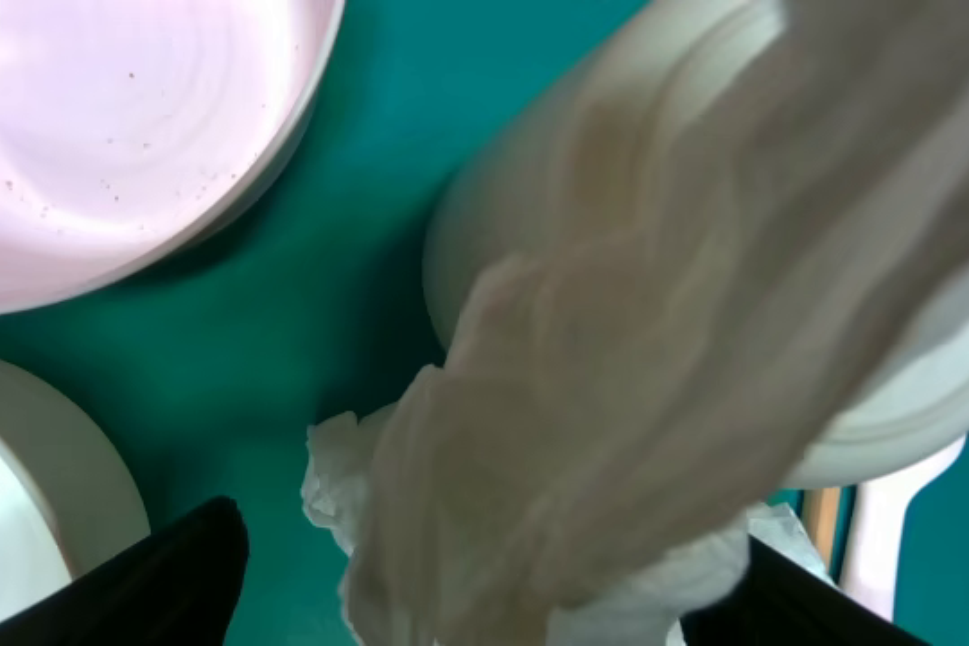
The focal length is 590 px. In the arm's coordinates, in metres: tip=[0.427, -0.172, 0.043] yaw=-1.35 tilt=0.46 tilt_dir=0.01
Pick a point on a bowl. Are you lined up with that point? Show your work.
Bowl: pixel (97, 117)
Spot straight below the gripper: (456, 530)
Gap right in the picture ≈ -0.076 m
Gap up in the picture ≈ 0.078 m
Picture right, in the arm's axes = (cos(yaw), sin(yaw)) = (cos(-1.35), sin(-1.35)) = (0.219, -0.976)
Picture up, in the arm's axes = (-sin(yaw), cos(yaw)) = (0.976, 0.219)
Move = gap right · picture right + gap up · picture up = -0.076 · (0.219, -0.976) + 0.078 · (0.976, 0.219) = (0.059, 0.091) m
Goal = tip + move = (0.427, -0.172) + (0.059, 0.091) = (0.486, -0.081) m
Length of the move = √(0.059² + 0.091²) = 0.108 m
Lined up (within 0.02 m)? 0.108 ≥ 0.02, so no
